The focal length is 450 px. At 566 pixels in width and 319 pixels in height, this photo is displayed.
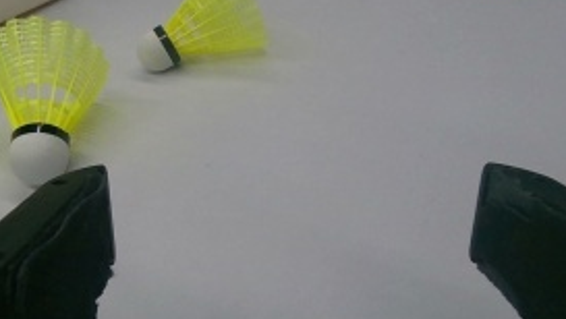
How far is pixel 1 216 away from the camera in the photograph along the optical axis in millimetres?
196

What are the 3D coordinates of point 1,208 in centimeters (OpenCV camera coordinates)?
(-13.2, 2.3, 20.2)

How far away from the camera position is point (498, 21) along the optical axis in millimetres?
339

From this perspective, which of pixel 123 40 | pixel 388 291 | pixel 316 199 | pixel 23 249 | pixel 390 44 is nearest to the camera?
pixel 23 249

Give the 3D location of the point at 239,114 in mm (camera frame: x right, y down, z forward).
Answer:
(-25, -25, 254)

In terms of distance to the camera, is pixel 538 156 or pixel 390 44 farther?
pixel 390 44

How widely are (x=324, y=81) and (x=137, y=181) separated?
5.11 inches

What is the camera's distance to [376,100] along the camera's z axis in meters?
0.260

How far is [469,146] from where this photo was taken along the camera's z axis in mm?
227

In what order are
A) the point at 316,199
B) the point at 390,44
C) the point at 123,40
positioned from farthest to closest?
the point at 123,40
the point at 390,44
the point at 316,199

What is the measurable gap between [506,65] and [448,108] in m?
0.068

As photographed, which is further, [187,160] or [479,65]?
[479,65]

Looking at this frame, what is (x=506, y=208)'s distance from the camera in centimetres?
8.9

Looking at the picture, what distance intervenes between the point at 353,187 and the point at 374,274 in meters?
0.047

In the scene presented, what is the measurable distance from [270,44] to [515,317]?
0.235 meters

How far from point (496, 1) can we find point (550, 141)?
190 mm

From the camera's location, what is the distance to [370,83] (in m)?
0.276

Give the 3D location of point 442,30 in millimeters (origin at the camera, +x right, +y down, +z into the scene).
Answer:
(114, -93, 331)

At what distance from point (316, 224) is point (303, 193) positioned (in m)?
0.019

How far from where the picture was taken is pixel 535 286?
82mm

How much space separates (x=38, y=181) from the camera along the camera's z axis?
0.675 ft

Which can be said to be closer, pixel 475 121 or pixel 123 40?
pixel 475 121

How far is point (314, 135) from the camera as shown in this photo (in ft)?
0.776
